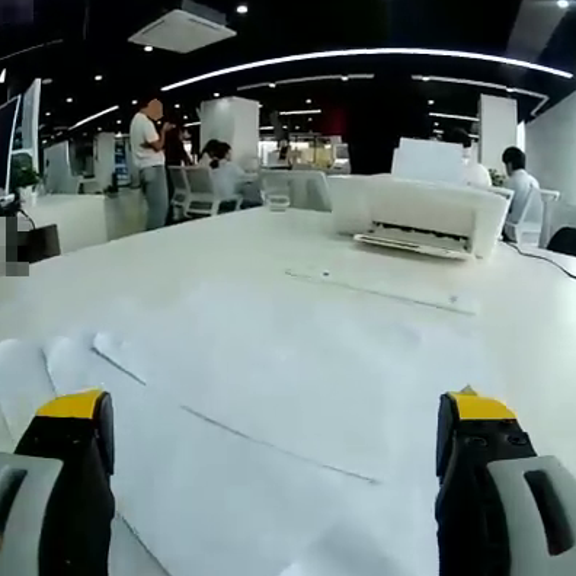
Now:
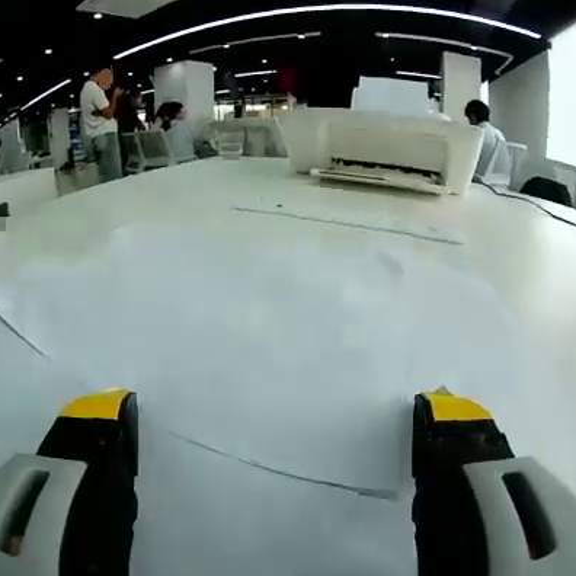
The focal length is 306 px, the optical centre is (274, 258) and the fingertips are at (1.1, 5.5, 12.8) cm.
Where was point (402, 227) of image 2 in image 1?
[427, 296]
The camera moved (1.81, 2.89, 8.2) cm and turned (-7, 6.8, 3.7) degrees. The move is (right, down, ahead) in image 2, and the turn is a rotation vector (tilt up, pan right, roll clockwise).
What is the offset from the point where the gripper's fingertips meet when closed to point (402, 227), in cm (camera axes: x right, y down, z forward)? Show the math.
Same point in image 1: (427, 296)
Lens distortion: too large to triangulate
Depth by eye ≈ 33.0 cm
Right of the camera ≈ 14.7 cm
Down from the camera ≈ -3.5 cm
Offset = (right, down, depth) − fingertips = (14.7, -3.5, 33.0) − (1.1, 5.5, 12.8) = (13.6, -9.0, 20.2) cm
Is that point where the fingertips would close? no
